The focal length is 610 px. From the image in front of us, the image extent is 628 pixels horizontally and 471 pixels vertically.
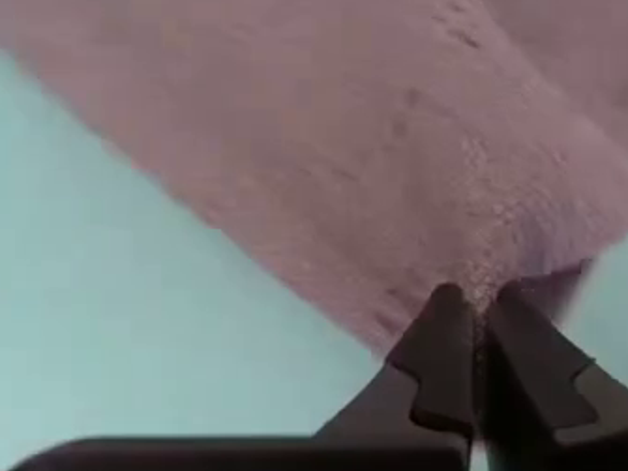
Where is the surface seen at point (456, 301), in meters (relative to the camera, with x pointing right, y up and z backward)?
(0.023, -0.010, -0.095)

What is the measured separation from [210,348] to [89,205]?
0.317 feet

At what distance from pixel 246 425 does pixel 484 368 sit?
266 mm

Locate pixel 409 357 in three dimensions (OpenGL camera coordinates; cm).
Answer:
(1.2, -1.5, -7.5)

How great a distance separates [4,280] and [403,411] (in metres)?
0.329

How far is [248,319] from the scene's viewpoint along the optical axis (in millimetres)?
323

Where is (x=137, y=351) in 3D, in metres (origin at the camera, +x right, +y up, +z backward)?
(-0.090, -0.060, -0.336)

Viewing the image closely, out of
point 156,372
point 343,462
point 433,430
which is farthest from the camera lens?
point 156,372

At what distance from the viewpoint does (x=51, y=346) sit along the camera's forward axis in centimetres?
34.3

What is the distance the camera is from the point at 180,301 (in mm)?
328

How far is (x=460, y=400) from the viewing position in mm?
65

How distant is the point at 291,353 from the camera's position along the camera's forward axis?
321mm

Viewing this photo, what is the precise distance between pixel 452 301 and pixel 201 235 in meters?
0.240

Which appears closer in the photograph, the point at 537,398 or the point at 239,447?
the point at 239,447

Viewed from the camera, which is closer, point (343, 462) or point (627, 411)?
point (343, 462)

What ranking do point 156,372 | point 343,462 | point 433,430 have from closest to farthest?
point 343,462
point 433,430
point 156,372

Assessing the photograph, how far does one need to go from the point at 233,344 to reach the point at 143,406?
0.194ft

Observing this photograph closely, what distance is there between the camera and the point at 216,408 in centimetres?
33.1

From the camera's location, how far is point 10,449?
13.91 inches

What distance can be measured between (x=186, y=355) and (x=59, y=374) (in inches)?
2.73

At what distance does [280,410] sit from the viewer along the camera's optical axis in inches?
12.78

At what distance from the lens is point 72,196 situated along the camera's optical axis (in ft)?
1.093
